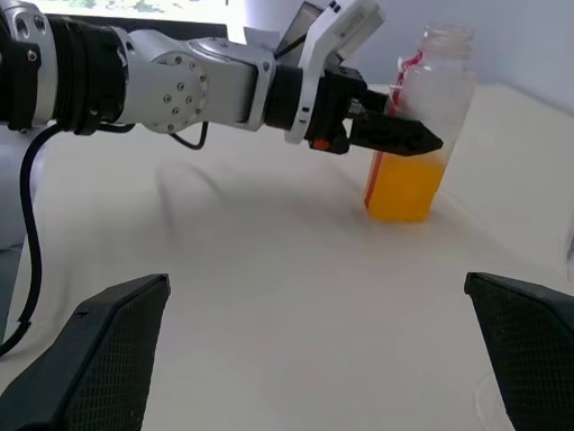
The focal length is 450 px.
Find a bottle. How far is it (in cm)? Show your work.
Pixel: (433, 91)
Opposite edges: (388, 220), (452, 26)
Apparent size = √((452 − 388)² + (220 − 26)²) = 204 px
True size ≈ 15.8 cm
Distance = focal length × true size ÷ apparent size = 450 × 15.8 ÷ 204 = 34.9 cm
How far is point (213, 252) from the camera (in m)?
0.34
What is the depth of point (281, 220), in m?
0.39
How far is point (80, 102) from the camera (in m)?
0.28
